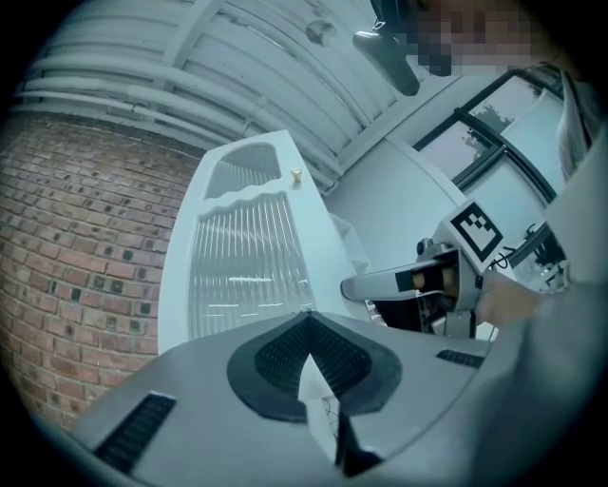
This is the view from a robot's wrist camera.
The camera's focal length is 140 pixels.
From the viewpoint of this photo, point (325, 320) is 9.3 cm away.
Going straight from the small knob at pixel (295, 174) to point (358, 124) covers 168.4 cm.
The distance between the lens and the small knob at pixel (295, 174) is 24.5 cm.
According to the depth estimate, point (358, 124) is 127.5 cm from the camera.
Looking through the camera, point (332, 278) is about 16.2 cm away.
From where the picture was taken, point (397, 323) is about 14.9 cm away.
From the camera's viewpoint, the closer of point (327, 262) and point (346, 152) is point (327, 262).
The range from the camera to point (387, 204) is 117.7 cm.
